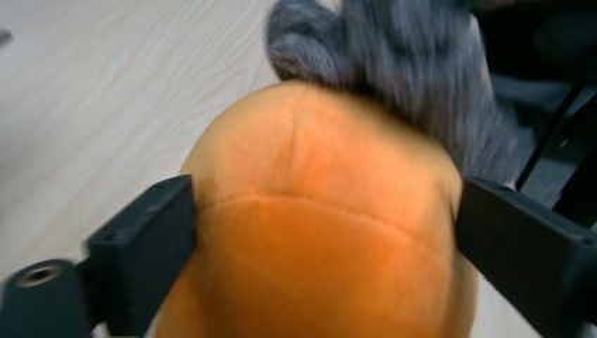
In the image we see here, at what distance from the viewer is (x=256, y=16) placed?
0.374 metres

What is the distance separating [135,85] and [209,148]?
231mm

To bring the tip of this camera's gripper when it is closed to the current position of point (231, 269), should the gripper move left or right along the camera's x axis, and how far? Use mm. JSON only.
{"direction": "left", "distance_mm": 28}

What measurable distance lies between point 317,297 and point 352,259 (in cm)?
1.4

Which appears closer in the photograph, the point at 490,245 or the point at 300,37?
the point at 490,245

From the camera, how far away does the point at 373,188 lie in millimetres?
85

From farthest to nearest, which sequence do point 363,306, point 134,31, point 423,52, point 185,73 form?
1. point 134,31
2. point 185,73
3. point 423,52
4. point 363,306

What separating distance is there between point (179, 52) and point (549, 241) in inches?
13.29

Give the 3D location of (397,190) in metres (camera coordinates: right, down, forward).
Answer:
(0.028, 0.006, 0.087)

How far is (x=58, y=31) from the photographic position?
1.110 ft

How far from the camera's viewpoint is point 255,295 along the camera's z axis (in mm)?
83

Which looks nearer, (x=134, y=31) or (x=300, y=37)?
(x=300, y=37)

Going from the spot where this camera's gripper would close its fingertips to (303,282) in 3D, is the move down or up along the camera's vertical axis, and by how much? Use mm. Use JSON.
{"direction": "down", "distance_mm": 23}

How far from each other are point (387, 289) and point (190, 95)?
247mm

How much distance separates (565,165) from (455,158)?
4.435 feet

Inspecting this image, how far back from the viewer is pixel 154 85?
280 millimetres

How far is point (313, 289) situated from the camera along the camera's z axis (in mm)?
81

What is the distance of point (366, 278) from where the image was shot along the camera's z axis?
0.080m

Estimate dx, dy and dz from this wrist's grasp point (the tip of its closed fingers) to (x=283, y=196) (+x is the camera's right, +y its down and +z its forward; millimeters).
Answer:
(-14, 0, -30)

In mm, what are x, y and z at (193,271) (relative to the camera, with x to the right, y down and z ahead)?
(-30, 30, 88)

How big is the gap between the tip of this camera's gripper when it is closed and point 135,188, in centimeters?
15.3

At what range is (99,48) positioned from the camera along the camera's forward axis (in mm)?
318

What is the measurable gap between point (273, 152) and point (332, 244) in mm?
30

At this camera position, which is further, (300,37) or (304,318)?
(300,37)

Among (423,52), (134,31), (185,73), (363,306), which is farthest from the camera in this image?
(134,31)

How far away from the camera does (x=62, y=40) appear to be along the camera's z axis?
1.073 ft

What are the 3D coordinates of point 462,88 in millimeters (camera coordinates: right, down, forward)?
(58, -29, 108)
